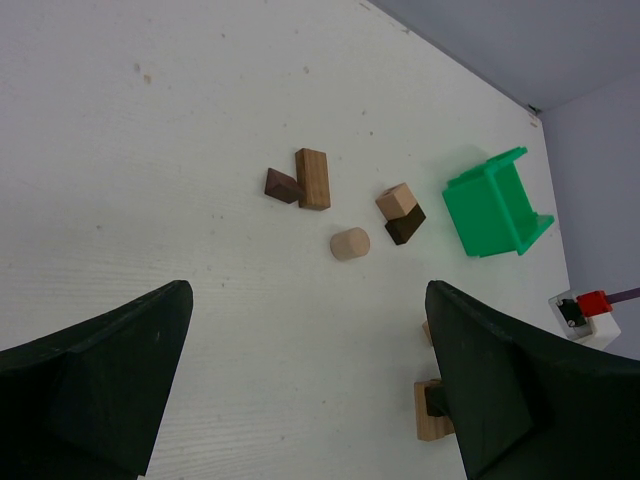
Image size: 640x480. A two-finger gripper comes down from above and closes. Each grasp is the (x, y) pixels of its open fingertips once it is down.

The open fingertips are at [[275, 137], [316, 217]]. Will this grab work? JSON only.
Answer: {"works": false, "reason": "slips"}

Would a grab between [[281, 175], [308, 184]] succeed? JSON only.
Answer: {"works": false, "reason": "too_narrow"}

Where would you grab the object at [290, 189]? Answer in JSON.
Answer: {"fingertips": [[298, 220], [299, 138]]}

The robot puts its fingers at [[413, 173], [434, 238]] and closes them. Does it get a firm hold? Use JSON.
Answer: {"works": false, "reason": "misses"}

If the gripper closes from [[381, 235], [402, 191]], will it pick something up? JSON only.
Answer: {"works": true}

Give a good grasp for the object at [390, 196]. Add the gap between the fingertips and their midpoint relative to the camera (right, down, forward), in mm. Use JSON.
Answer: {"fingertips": [[385, 180], [410, 250]], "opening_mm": 89, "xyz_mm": [86, -33, 467]}

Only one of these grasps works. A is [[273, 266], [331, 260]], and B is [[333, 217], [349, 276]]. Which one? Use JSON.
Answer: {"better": "B", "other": "misses"}

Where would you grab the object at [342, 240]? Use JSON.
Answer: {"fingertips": [[337, 222], [351, 269]]}

